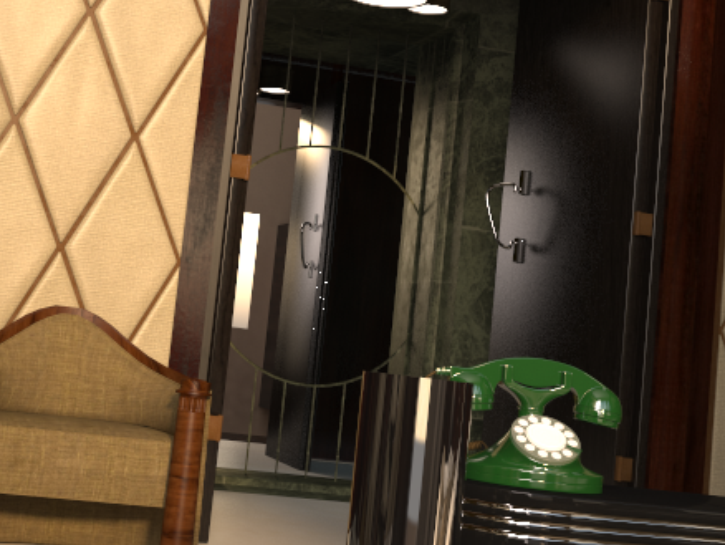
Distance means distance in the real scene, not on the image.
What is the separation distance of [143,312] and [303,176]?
222 centimetres

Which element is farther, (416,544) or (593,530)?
(593,530)

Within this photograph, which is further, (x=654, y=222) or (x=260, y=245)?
(x=260, y=245)

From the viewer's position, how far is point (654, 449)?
416 cm

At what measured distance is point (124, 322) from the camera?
3.55 m

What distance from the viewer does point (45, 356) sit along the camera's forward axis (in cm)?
335

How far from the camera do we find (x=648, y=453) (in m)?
4.17

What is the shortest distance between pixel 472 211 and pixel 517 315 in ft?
3.07

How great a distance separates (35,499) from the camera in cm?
338

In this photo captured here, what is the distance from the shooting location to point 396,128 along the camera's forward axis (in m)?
5.85

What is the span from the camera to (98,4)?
3561 millimetres

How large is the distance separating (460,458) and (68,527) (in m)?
2.31

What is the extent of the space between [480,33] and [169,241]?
94.1 inches

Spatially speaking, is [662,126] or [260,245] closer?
[662,126]

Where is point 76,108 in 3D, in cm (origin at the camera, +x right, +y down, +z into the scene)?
(-70, -40, 352)

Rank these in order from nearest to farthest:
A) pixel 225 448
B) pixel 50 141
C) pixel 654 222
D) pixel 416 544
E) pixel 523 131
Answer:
pixel 416 544 < pixel 50 141 < pixel 654 222 < pixel 523 131 < pixel 225 448

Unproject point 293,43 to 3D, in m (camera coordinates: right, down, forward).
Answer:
(-0.27, -0.90, 5.72)

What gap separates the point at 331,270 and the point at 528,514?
431cm

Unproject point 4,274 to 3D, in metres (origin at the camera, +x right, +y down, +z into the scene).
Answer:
(-0.86, 0.01, 3.46)

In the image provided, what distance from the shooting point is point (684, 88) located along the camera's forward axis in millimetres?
4228

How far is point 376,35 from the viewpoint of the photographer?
19.2 feet

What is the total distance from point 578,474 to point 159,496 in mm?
1744

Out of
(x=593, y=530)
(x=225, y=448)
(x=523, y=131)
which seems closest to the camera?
(x=593, y=530)
